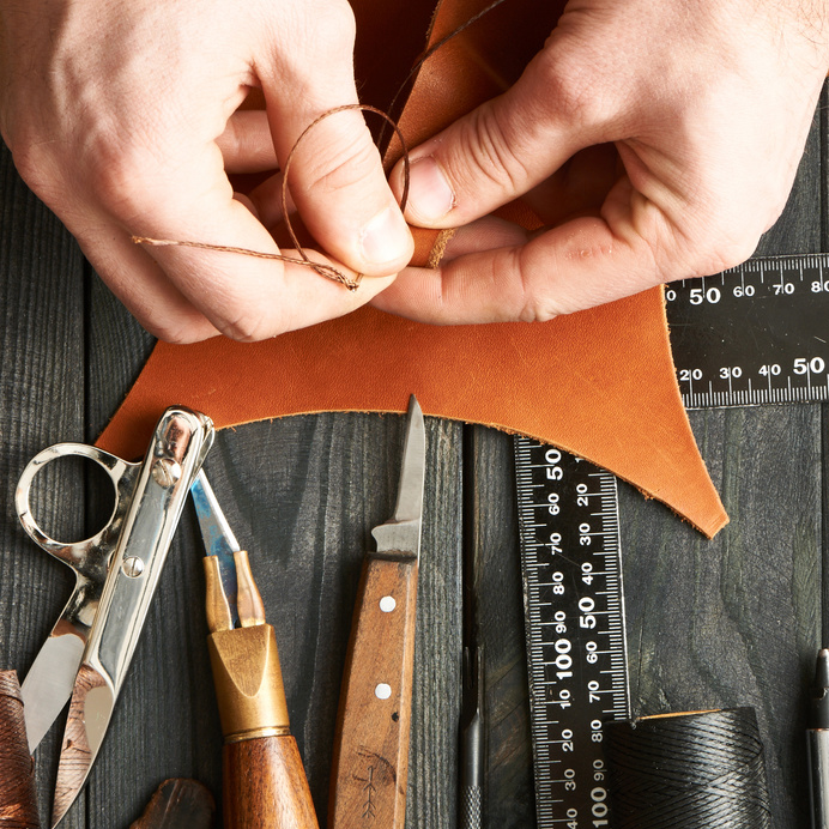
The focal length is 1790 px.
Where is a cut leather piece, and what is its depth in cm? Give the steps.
Pixel: (455, 388)
Edges: (150, 367), (681, 405)
Size in the image = sqrt((681 - 150)**2 + (405 - 367)**2) = 532 px
Physical size ~ 14.1 cm
Depth = focal length * physical size / size in the image = 1790 * 14.1 / 532 = 47.4 cm
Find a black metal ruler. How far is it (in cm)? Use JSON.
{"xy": [578, 743], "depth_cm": 46.9}
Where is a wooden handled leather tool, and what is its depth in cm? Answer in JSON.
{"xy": [379, 760], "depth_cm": 46.5}
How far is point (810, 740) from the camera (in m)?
0.466
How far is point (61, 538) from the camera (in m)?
0.479
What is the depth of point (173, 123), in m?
0.384
